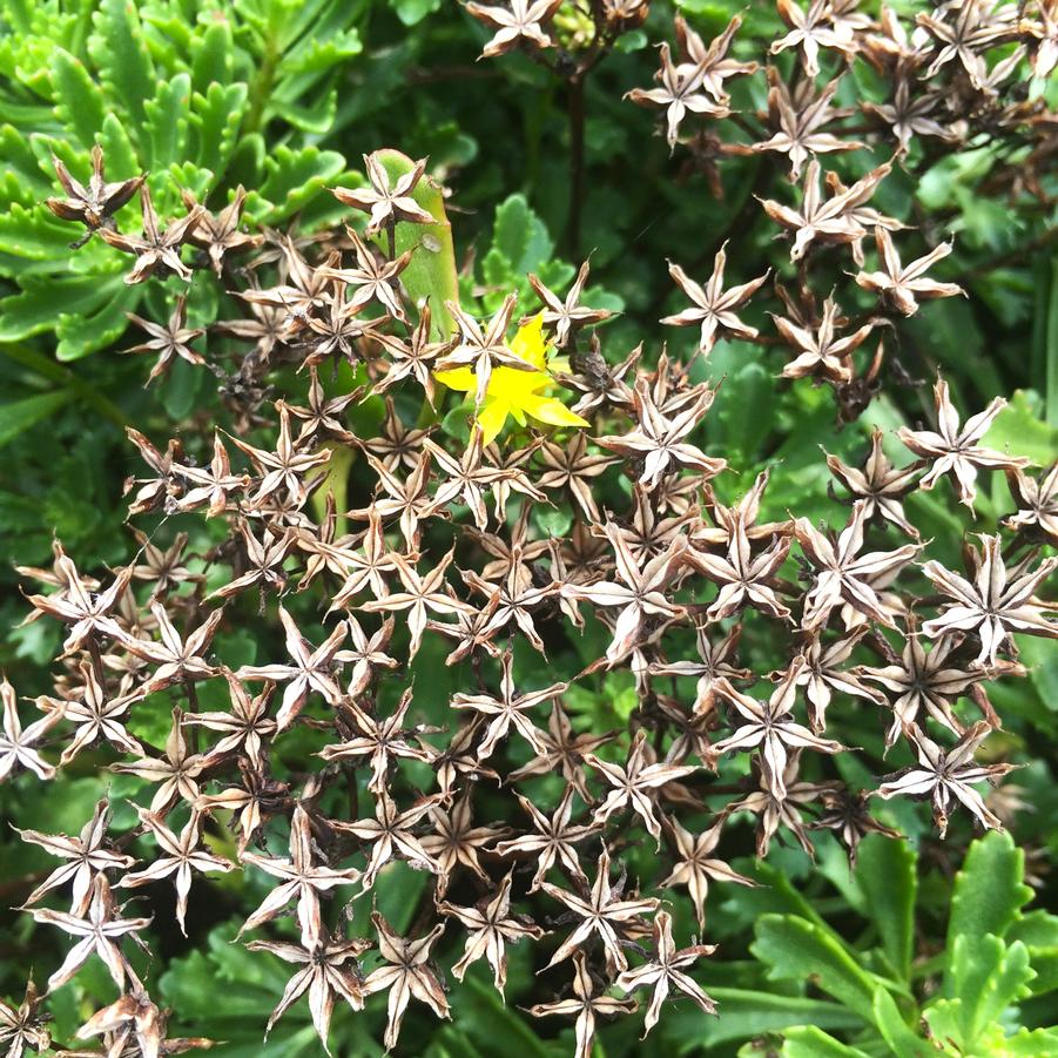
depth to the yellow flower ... 20.3 cm
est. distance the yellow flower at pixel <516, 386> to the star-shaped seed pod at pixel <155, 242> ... 4.5 cm
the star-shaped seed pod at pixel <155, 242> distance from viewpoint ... 20.5 cm
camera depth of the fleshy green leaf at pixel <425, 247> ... 21.0 cm
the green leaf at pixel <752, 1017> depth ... 22.9 cm
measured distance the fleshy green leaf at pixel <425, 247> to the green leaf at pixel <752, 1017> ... 10.7 cm
